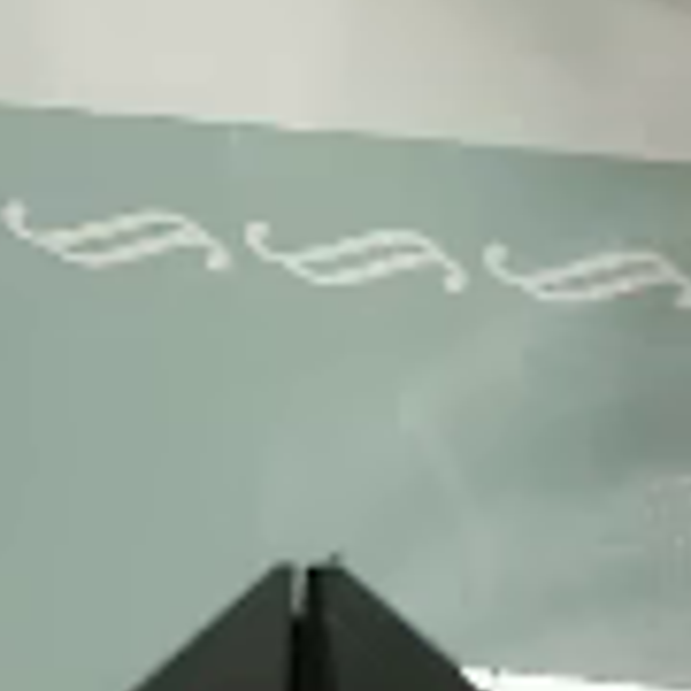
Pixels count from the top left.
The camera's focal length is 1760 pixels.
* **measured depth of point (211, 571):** 11.7 inches
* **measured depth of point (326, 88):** 10.3 inches
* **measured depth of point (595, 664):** 12.2 inches
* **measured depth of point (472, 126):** 10.4 inches
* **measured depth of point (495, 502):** 11.6 inches
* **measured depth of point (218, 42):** 10.1 inches
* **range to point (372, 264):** 10.8 inches
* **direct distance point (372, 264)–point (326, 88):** 1.2 inches
